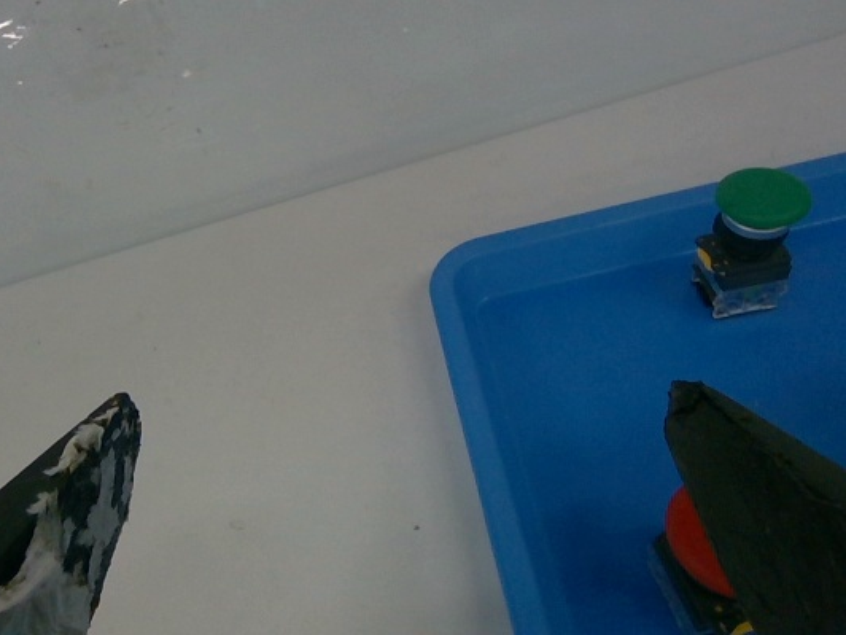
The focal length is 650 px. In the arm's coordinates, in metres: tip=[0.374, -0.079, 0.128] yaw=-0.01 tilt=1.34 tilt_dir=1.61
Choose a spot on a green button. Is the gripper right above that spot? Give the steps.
Green button: at (762, 198)
Going straight down, the gripper lands: below the image
Gap right in the image: about 0.153 m
Gap up in the image: about 0.174 m
Image right, in the arm's axes = (cos(yaw), sin(yaw)) = (cos(-0.01), sin(-0.01)) = (1.000, -0.010)
Image up, in the arm's axes = (-sin(yaw), cos(yaw)) = (0.010, 1.000)
Move = gap right * image right + gap up * image up = 0.153 * (1.000, -0.010) + 0.174 * (0.010, 1.000) = (0.155, 0.172) m
New position = tip + move = (0.374, -0.079) + (0.155, 0.172) = (0.529, 0.093) m
Length of the move = sqrt(0.155^2 + 0.172^2) = 0.232 m
Lined up (within 0.02 m)? 0.232 >= 0.02, so no
